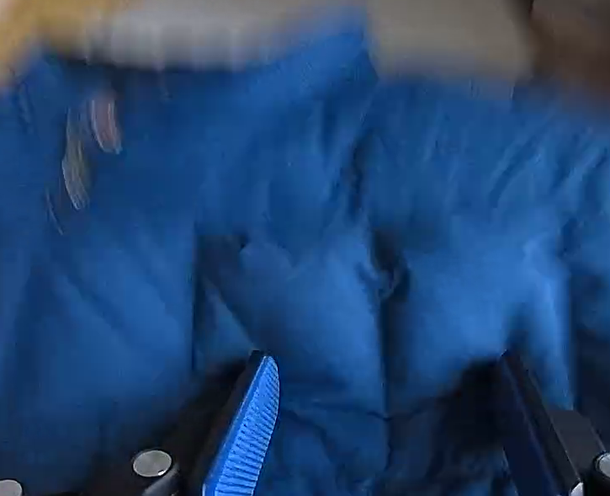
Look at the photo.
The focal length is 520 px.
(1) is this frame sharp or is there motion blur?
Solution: There's clear motion blur, worst toward the top of the frame.
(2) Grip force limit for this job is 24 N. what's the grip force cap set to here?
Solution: It's capped at 24 N.
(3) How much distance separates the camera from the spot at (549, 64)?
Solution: 55.1 cm
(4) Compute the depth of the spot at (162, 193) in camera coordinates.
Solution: 16.9 cm
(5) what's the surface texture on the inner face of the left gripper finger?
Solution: It has a row of fine parallel ridges.
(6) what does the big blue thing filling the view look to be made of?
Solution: soft, puffy fabric
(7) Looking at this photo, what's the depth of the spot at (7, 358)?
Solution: 12.6 cm
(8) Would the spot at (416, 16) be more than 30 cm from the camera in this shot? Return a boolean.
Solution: true
